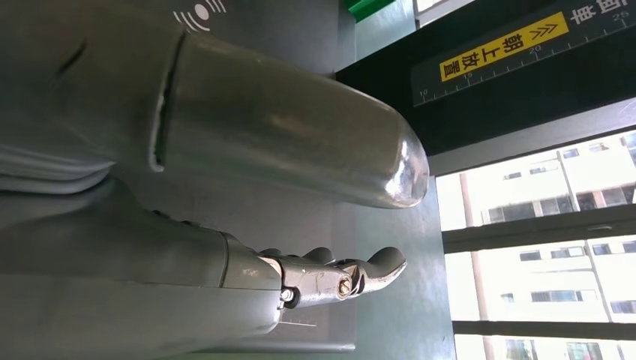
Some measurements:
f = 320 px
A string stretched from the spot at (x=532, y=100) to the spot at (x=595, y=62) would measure 3.6 centimeters.
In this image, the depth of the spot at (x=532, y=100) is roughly 20.2 centimeters.
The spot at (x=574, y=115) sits 18.6 centimeters from the camera.
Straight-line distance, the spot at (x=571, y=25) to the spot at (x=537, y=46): 2.1 centimeters.
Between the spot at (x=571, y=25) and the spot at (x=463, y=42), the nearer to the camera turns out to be the spot at (x=571, y=25).
